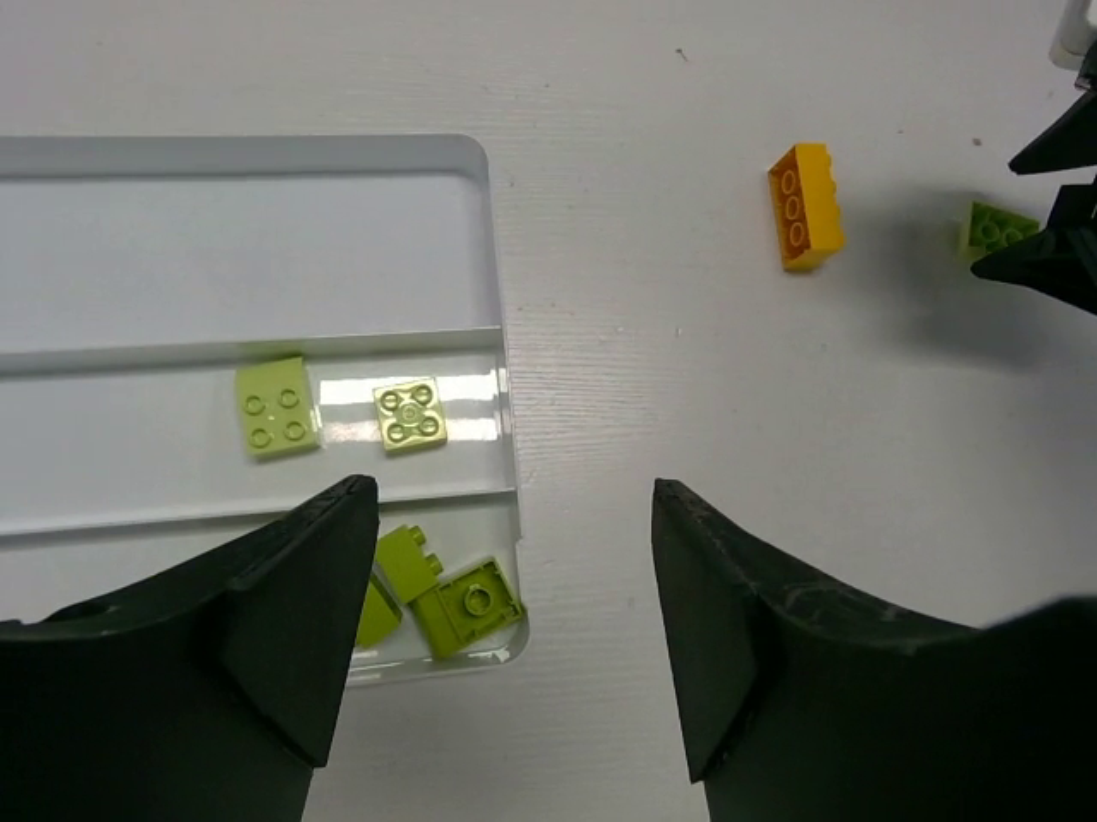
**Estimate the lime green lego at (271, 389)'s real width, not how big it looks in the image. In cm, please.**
3.4 cm.

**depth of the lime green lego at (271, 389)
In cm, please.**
32.3 cm.

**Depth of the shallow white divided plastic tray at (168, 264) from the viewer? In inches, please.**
13.5 in.

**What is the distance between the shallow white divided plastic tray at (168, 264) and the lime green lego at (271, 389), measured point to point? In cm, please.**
9.2 cm.

